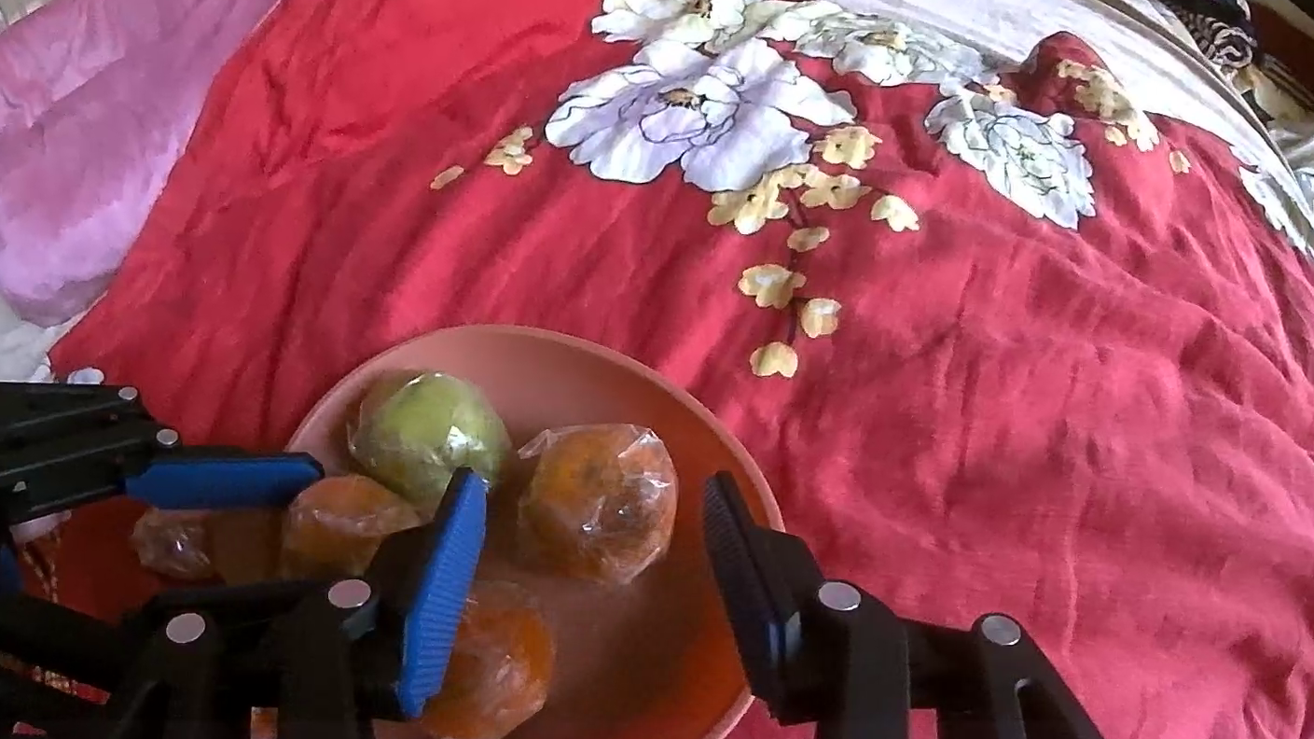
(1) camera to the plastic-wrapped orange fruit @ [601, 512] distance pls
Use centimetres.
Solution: ~13.2 cm.
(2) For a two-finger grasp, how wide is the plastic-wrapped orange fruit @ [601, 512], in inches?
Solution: ~1.6 in.
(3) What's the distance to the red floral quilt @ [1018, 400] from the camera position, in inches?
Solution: ~5.8 in.
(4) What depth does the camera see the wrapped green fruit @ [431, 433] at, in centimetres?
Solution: ~15.1 cm.
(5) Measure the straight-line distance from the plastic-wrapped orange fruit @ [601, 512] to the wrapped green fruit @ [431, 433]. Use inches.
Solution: ~2.1 in.
